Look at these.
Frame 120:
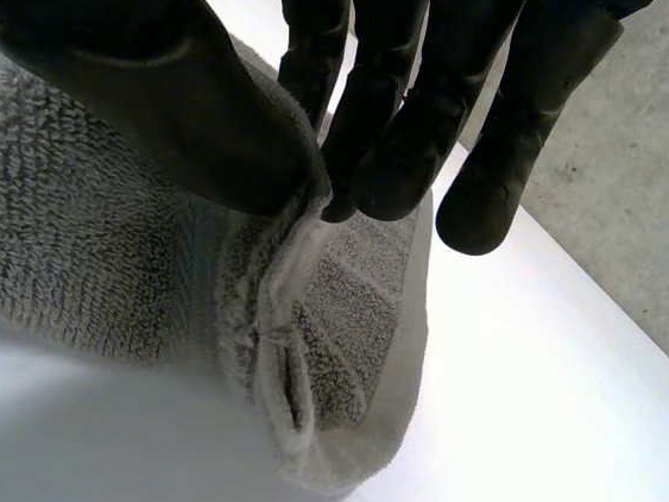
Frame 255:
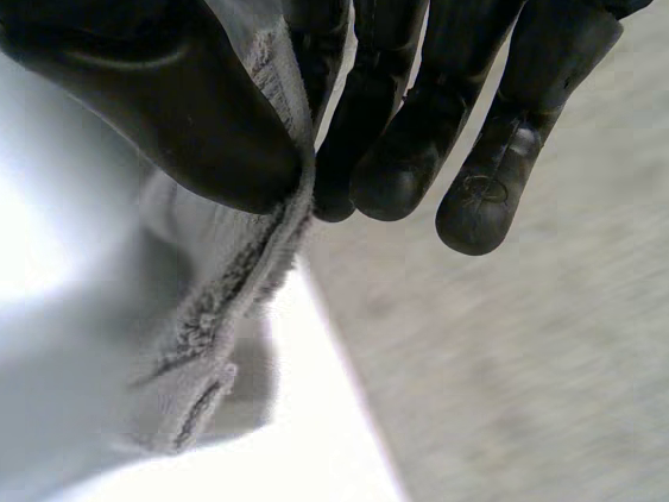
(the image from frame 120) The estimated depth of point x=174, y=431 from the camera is 14.7 centimetres.
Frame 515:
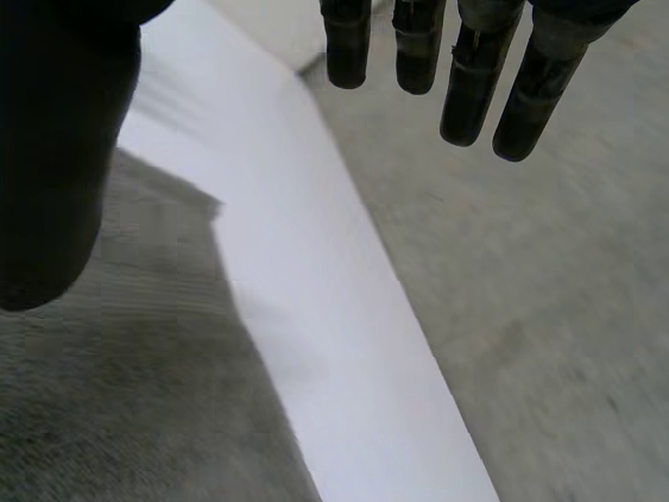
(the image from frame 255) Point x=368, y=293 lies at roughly 59.5 centimetres from the camera.
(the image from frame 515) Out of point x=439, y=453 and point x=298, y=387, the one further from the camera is point x=439, y=453.
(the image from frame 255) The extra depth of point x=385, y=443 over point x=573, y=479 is 8.4 centimetres.
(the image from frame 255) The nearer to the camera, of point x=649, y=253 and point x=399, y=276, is point x=649, y=253.
